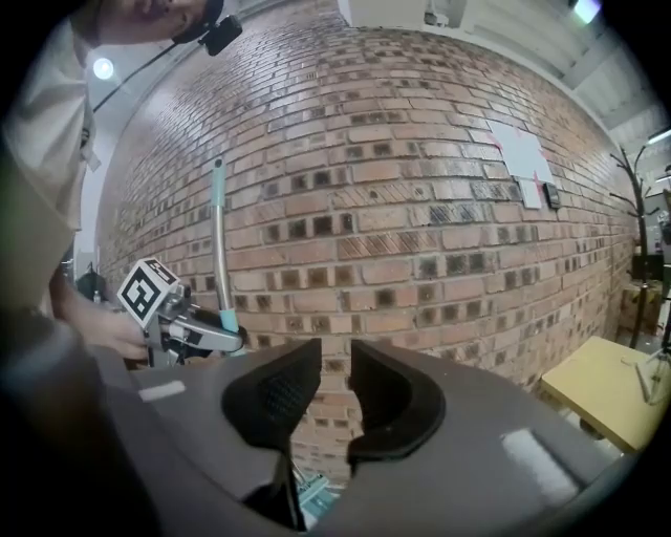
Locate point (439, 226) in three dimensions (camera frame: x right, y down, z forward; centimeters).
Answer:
(24.6, -8.8, 33.0)

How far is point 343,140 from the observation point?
36.3 cm

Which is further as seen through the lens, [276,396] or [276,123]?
[276,123]

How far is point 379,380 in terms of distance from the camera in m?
0.073

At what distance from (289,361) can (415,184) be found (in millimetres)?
420

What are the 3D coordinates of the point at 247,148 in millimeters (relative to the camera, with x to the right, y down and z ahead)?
(-288, -376, 411)

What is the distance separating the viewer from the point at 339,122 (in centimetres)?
36.3

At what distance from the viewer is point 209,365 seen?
5.3cm

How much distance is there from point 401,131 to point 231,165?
1.751 ft

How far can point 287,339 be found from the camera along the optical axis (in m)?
0.396

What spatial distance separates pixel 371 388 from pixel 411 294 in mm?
308

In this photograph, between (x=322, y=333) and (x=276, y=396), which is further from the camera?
(x=322, y=333)

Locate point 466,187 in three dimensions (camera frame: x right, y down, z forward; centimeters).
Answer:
(33.3, -19.5, 31.4)

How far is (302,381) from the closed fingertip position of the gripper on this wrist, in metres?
0.034

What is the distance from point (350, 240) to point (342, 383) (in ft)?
1.259

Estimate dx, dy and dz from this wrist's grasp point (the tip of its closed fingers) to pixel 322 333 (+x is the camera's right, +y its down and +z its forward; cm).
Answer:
(-2.7, 12.3, 27.2)

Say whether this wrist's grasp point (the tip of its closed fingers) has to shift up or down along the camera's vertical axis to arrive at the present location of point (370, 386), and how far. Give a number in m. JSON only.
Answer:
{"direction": "down", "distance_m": 0.021}

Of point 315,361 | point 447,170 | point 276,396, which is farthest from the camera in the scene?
point 447,170

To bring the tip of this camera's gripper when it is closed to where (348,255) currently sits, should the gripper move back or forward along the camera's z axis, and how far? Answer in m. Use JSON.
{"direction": "forward", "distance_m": 0.260}

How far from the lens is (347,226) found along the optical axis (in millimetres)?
366

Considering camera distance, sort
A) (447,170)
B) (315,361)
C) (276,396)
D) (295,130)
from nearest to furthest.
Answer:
1. (276,396)
2. (315,361)
3. (447,170)
4. (295,130)

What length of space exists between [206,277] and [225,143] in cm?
49.2

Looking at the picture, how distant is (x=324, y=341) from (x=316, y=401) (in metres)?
0.220

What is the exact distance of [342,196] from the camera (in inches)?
14.43

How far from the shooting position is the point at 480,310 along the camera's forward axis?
1.030 ft

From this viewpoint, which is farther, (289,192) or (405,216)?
(289,192)

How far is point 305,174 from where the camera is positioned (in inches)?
14.99
